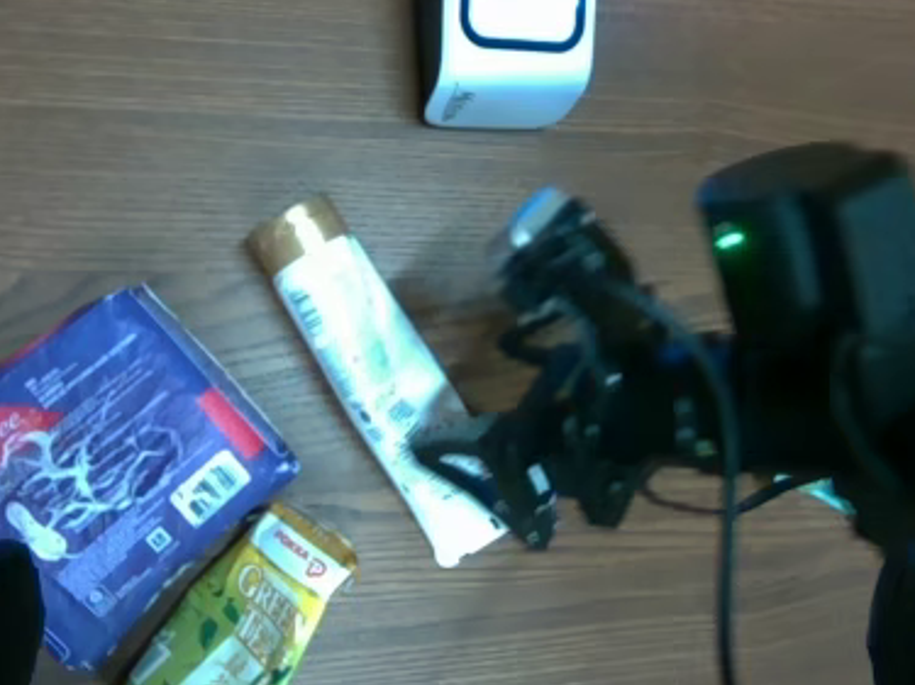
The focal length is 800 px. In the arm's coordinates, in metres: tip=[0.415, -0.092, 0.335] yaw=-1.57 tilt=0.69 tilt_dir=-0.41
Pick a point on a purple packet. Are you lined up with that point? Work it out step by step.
Purple packet: at (101, 454)
Going straight down, the gripper lands at: (245, 476)
Offset right in the picture ~ -0.063 m
Offset up in the picture ~ 0.009 m
Picture right, in the arm's axes = (cos(yaw), sin(yaw)) = (cos(-1.57), sin(-1.57)) = (0.001, -1.000)
Picture up, in the arm's axes = (-sin(yaw), cos(yaw)) = (1.000, 0.001)
Move = offset right * picture right + offset up * picture up = -0.063 * (0.001, -1.000) + 0.009 * (1.000, 0.001) = (0.009, 0.063) m
New position = tip + move = (0.415, -0.092) + (0.009, 0.063) = (0.424, -0.029) m
Length of the move = sqrt(0.009**2 + 0.063**2) = 0.064 m
Lined up (within 0.02 m)? 0.064 >= 0.02, so no
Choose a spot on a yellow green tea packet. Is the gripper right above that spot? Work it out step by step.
Yellow green tea packet: at (225, 654)
Going straight down, the gripper lands at: (245, 476)
Offset right in the picture ~ -0.004 m
Offset up in the picture ~ -0.082 m
Picture right, in the arm's axes = (cos(yaw), sin(yaw)) = (cos(-1.57), sin(-1.57)) = (0.001, -1.000)
Picture up, in the arm's axes = (-sin(yaw), cos(yaw)) = (1.000, 0.001)
Move = offset right * picture right + offset up * picture up = -0.004 * (0.001, -1.000) + (-0.082) * (1.000, 0.001) = (-0.082, 0.004) m
New position = tip + move = (0.415, -0.092) + (-0.082, 0.004) = (0.333, -0.088) m
Length of the move = sqrt((-0.082)**2 + 0.004**2) = 0.082 m
Lined up (within 0.02 m)? 0.082 >= 0.02, so no
